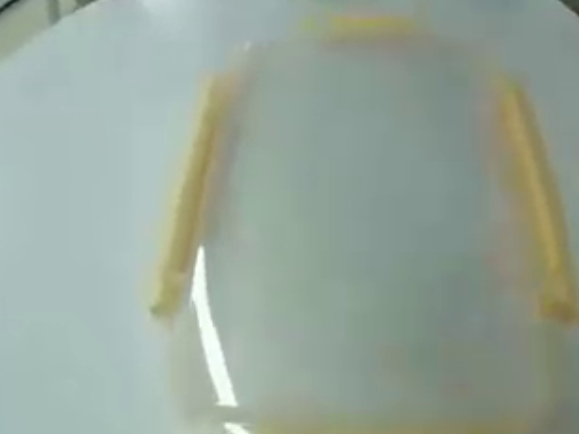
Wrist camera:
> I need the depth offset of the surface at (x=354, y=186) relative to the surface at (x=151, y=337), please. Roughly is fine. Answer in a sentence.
The distance from the camera to the surface at (x=354, y=186) minus the distance to the surface at (x=151, y=337) comes out to 0.03m.
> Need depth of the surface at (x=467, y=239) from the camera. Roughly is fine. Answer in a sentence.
The distance from the camera to the surface at (x=467, y=239) is 0.15m.
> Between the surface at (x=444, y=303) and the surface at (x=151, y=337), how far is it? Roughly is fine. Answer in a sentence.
The surface at (x=151, y=337) and the surface at (x=444, y=303) are 0.11m apart.
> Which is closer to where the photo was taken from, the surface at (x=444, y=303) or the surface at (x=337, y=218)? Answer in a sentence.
The nearer to the camera, of the surface at (x=444, y=303) and the surface at (x=337, y=218), is the surface at (x=444, y=303).
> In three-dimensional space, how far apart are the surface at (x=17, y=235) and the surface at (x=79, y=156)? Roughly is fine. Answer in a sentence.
The Euclidean distance from the surface at (x=17, y=235) to the surface at (x=79, y=156) measures 0.07m.
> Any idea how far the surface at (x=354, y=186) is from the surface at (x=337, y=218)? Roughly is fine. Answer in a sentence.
Taking depth into account, the surface at (x=354, y=186) and the surface at (x=337, y=218) are 0.02m apart.
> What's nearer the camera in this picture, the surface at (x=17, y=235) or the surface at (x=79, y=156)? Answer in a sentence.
Between the surface at (x=79, y=156) and the surface at (x=17, y=235), the nearer to the camera turns out to be the surface at (x=17, y=235).
